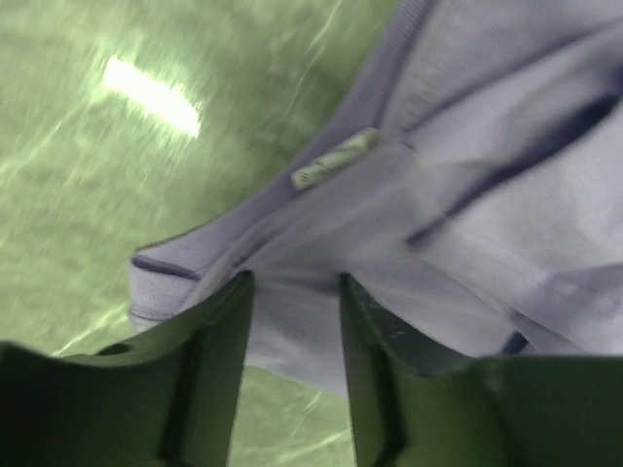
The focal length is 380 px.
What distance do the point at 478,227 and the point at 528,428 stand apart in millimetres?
126

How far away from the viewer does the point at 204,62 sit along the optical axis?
11.3cm

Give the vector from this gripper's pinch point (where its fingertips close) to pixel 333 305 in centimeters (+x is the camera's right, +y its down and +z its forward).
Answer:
(1.6, 1.2, 1.0)

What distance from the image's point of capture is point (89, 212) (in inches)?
5.30

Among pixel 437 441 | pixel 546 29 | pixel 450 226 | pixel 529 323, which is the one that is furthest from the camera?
pixel 529 323

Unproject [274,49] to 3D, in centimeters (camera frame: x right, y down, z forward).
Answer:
(-1.1, -5.6, 11.3)

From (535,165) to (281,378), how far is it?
0.143 metres

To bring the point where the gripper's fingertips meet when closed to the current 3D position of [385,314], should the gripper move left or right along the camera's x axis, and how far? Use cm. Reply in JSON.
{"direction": "right", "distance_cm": 2.6}

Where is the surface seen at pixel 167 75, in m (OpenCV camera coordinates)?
(-0.043, -0.049, 0.114)

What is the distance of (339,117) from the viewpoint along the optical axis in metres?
0.124

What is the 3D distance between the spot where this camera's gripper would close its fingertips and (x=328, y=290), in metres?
0.016

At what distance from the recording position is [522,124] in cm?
12.8

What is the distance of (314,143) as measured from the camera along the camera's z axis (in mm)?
128

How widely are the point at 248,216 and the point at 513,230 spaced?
101mm

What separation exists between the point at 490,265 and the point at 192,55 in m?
0.132

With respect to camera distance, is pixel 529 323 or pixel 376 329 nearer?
pixel 376 329

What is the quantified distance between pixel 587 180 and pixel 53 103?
18.0cm

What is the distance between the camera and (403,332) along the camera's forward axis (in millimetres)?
88

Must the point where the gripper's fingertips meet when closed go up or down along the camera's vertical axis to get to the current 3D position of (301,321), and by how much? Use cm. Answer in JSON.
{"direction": "down", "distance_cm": 1.9}

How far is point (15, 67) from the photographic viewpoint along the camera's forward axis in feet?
0.361

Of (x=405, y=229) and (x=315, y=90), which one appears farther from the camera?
(x=405, y=229)

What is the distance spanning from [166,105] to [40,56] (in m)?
0.036

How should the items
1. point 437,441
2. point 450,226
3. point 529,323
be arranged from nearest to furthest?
point 437,441 → point 450,226 → point 529,323

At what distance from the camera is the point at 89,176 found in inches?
5.04

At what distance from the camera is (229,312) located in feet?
0.341

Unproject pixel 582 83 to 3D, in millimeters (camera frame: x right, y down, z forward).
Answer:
(89, -50, 123)

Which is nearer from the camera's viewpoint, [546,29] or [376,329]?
[376,329]
